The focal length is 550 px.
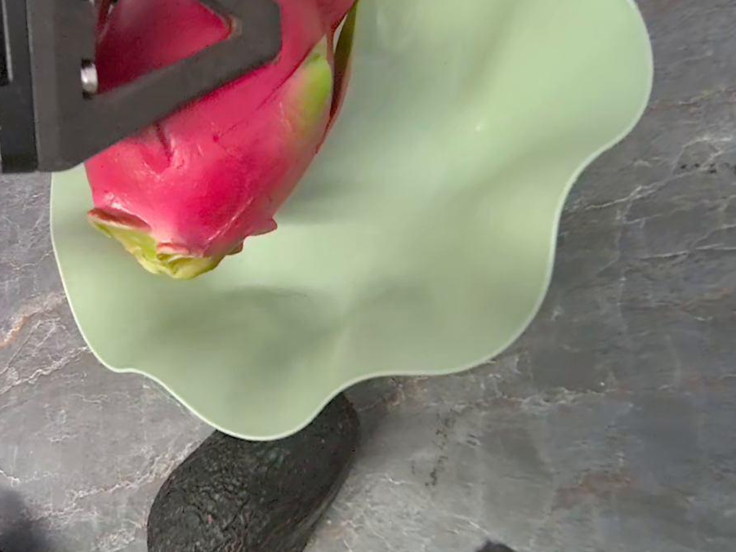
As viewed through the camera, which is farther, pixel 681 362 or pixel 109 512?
pixel 109 512

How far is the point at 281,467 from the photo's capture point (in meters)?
0.185

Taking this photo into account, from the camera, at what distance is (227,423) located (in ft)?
0.573

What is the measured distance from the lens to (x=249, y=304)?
0.237 meters

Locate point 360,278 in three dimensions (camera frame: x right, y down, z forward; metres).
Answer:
(-0.005, 0.000, 0.238)

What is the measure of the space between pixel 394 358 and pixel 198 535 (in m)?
0.089

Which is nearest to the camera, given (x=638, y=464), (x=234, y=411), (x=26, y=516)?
(x=234, y=411)

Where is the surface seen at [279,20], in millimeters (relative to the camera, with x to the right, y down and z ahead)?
(-28, -74, 167)

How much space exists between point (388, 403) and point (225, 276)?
0.298 ft

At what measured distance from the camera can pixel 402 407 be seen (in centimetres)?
22.4

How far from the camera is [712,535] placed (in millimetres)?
194

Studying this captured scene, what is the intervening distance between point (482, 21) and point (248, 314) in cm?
14.1

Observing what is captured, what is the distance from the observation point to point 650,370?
0.209 m

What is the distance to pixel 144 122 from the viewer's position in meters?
0.135

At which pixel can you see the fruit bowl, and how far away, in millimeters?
(459,173), 237 millimeters

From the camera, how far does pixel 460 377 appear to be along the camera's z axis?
0.222 metres

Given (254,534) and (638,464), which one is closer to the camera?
(254,534)

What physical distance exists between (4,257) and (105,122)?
0.252 m
